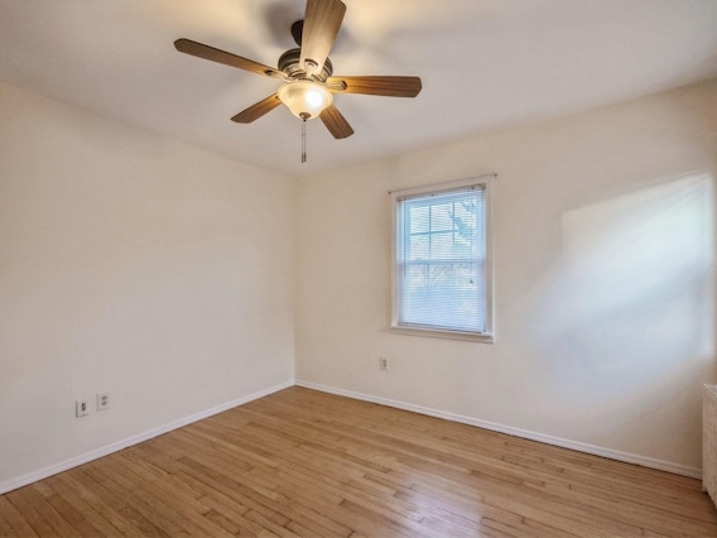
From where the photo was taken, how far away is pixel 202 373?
3194 millimetres

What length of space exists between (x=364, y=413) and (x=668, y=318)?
8.01 ft

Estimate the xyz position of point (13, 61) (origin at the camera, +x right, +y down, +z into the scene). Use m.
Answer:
(-1.92, -1.15, 1.94)

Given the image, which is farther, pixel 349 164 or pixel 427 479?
pixel 349 164

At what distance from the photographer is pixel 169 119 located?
2.62 meters

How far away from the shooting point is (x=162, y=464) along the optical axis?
2393mm

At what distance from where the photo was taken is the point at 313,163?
3.66 metres

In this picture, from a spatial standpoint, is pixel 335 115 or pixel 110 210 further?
pixel 110 210

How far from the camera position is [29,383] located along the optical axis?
2221 mm

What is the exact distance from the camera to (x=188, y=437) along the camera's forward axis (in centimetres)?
280

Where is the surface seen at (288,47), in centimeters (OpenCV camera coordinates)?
(-37, -116, 181)

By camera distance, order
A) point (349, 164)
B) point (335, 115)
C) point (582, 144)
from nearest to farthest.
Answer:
point (335, 115), point (582, 144), point (349, 164)

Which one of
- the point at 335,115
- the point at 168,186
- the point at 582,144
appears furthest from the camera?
the point at 168,186

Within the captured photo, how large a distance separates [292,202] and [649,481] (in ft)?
12.8

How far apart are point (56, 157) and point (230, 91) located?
1.28 m

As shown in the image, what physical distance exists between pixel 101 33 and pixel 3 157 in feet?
3.63

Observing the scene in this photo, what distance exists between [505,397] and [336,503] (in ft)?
5.25

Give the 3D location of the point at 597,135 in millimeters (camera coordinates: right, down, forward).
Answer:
(1717, -955, 2457)

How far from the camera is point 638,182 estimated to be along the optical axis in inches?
91.4

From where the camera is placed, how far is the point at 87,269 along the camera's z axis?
2483mm

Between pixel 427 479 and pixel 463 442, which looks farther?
pixel 463 442

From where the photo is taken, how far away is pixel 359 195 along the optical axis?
12.0ft

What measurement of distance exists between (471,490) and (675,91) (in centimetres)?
283
